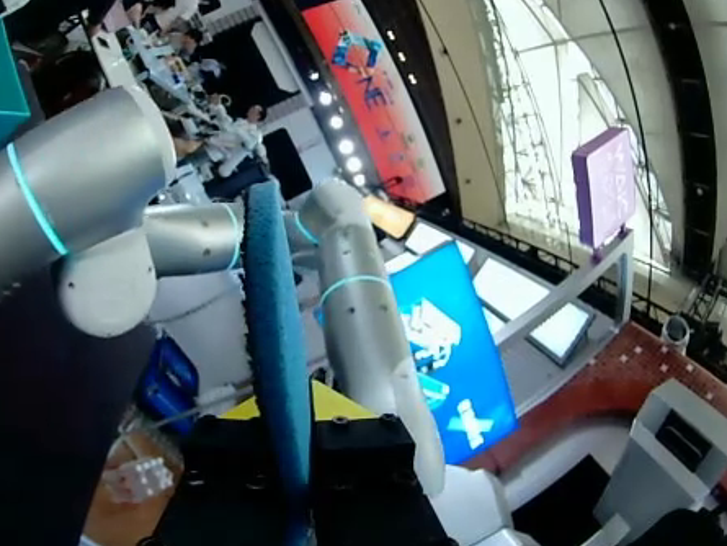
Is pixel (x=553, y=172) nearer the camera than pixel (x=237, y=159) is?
no
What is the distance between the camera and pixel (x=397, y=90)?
5.97 metres.
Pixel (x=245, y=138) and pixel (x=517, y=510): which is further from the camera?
I think pixel (x=245, y=138).
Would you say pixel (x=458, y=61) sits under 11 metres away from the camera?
yes
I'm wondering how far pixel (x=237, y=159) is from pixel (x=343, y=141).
Estimated: 3.81 metres.
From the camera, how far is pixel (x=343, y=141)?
Roughly 6.34 metres.
